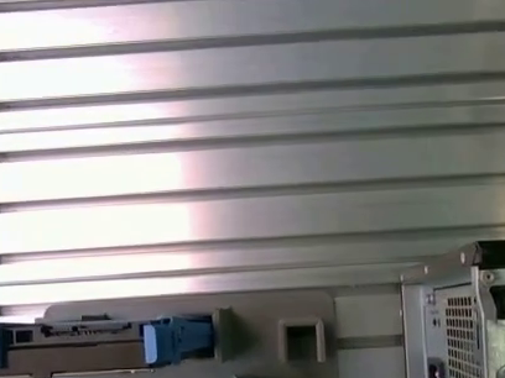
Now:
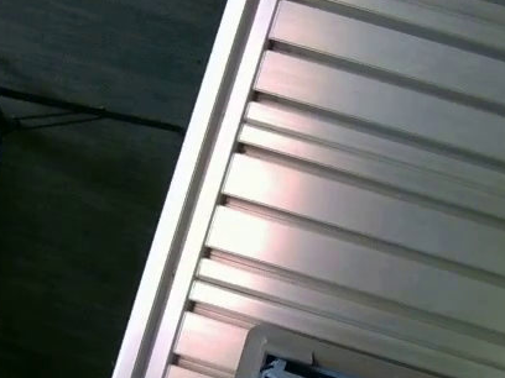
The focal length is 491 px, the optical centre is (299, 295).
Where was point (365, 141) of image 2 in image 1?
[93, 113]
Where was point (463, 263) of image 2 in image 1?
[214, 189]
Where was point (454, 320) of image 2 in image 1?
[223, 241]
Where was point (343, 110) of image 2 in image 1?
[64, 93]
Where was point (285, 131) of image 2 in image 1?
[20, 130]
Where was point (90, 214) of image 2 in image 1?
hidden
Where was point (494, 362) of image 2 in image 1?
[271, 265]
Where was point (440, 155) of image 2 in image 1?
[161, 102]
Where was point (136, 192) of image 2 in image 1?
hidden
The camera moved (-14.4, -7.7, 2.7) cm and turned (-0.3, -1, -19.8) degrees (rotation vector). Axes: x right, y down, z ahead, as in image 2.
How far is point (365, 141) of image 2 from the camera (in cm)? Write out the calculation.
Match in image 1: (93, 113)
Lens distortion: small
With the camera's turn undone = (93, 113) rotated by (0.3, 1, 19.8) degrees = (176, 54)
Parallax in x = 176 - 365 = -189 px
Pixels from centre = 176 - 299 = -123 px
Depth = (focal length * move right - pixels from centre * move ahead) / parallax = (491 * (-14.4) - (-123) * 2.7) / (-189) = (-7070.4 - (-332.1)) / (-189) = -6738.3 / (-189) = 35.7 cm
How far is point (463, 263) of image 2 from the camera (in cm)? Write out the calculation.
Match in image 1: (214, 189)
Lens distortion: small
With the camera's turn undone = (214, 189) rotated by (0.3, 1, 19.8) degrees = (264, 166)
Parallax in x = 264 - 463 = -199 px
Pixels from centre = 264 - 299 = -35 px
Depth = (focal length * move right - pixels from centre * move ahead) / parallax = (491 * (-14.4) - (-35) * 2.7) / (-199) = (-7070.4 - (-94.5)) / (-199) = -6975.9 / (-199) = 35.1 cm
